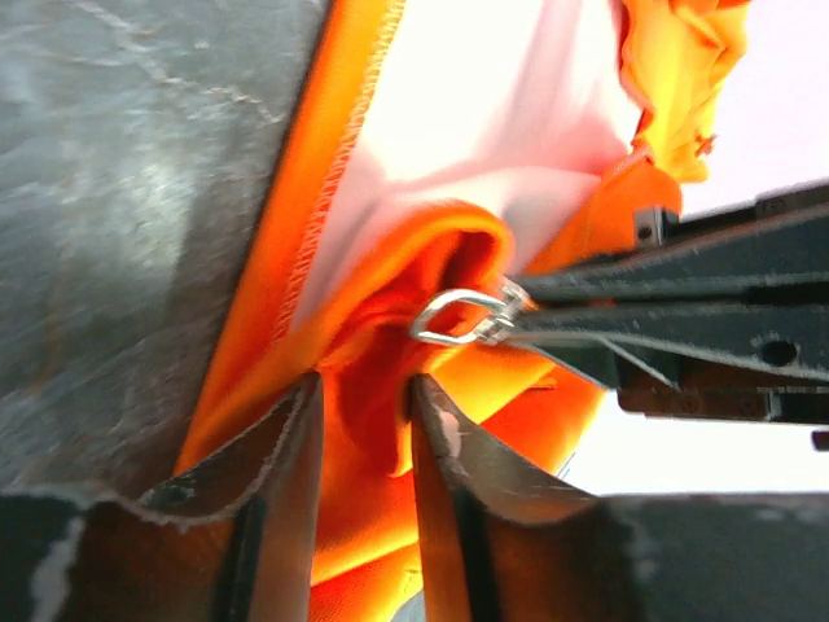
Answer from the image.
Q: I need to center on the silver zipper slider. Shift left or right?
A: right
